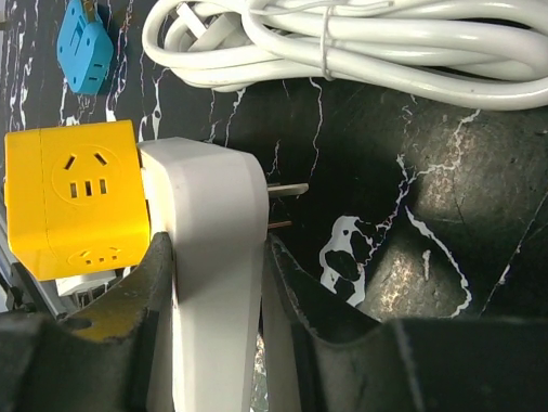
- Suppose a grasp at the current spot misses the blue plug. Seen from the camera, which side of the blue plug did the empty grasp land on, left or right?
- right
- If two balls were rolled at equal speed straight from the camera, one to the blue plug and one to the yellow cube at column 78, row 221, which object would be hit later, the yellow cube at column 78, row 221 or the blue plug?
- the blue plug
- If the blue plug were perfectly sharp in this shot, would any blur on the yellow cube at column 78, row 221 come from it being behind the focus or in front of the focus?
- in front of the focus
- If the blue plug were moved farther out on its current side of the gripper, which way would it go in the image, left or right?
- left
